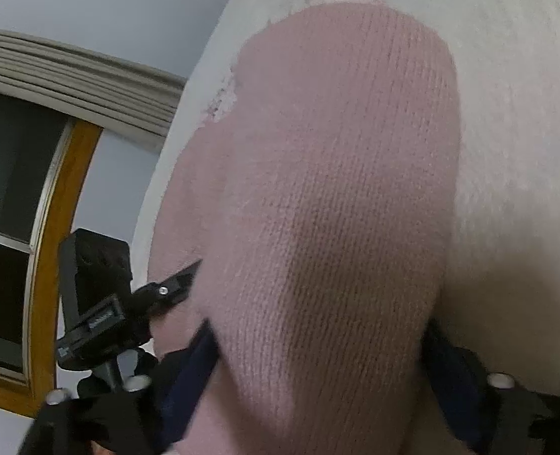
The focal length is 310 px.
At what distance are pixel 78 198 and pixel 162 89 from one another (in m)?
0.58

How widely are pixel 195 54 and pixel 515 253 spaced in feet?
4.85

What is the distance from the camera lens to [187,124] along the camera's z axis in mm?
663

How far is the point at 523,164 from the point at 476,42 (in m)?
0.07

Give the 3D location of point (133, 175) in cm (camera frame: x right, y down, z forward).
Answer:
(-63.2, -22.4, 120.3)

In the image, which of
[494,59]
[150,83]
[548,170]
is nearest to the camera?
[548,170]

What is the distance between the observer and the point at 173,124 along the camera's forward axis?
86.8cm

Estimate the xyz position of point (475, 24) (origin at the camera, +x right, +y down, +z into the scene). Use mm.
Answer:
(86, -96, 98)

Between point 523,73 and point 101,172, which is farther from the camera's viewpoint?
point 101,172

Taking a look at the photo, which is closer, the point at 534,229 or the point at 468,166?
the point at 534,229

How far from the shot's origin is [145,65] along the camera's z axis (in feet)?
3.50

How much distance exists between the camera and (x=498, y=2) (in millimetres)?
83

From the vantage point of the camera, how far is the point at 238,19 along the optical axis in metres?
0.63

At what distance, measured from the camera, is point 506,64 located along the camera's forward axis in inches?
3.24

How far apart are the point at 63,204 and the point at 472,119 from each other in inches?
54.90

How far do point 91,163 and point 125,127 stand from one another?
0.22 meters

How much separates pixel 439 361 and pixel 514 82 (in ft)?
0.33

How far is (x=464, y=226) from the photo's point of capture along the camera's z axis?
8.8cm

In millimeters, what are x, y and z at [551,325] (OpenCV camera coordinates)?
(71, 26, 55)

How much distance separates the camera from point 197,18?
1.20m

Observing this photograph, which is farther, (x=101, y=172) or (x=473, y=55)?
(x=101, y=172)

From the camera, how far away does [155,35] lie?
1.11 meters

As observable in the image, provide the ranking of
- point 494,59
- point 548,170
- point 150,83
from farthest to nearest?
point 150,83, point 494,59, point 548,170
